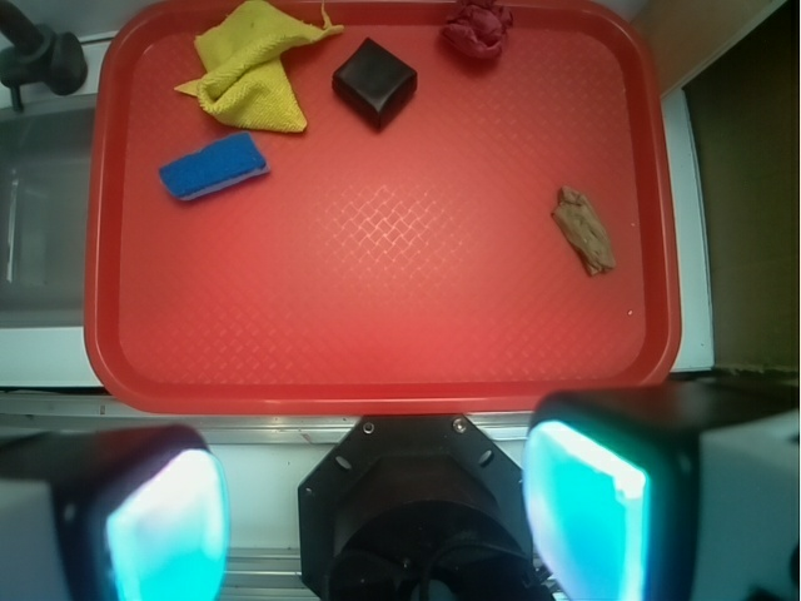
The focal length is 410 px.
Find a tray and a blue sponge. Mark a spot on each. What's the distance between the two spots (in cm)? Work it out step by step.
Tray: at (376, 376), depth ≈ 27.7 cm
Blue sponge: at (213, 167), depth ≈ 27.2 cm
Offset in the image plane ≈ 17.7 cm
Depth offset = 27.7 - 27.2 = 0.5 cm
Straight-line distance = sqrt(offset in the image plane^2 + depth offset^2) = sqrt(17.7^2 + 0.5^2) = 17.7 cm
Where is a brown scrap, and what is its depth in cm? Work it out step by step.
Location: (585, 231)
Opposite edges: (559, 190), (609, 270)
Apparent size = sqrt((609 - 559)^2 + (270 - 190)^2) = 94 px
Physical size ≈ 6.5 cm
Distance from the camera = focal length * physical size / apparent size = 410 * 6.5 / 94 = 28.4 cm
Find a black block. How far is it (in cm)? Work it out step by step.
Location: (374, 83)
Opposite edges: (348, 58), (402, 106)
Apparent size = sqrt((402 - 348)^2 + (106 - 58)^2) = 72 px
Physical size ≈ 4.8 cm
Distance from the camera = focal length * physical size / apparent size = 410 * 4.8 / 72 = 27.3 cm
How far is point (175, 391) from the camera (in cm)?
26.8
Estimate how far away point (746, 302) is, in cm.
26.4
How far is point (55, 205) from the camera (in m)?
0.290
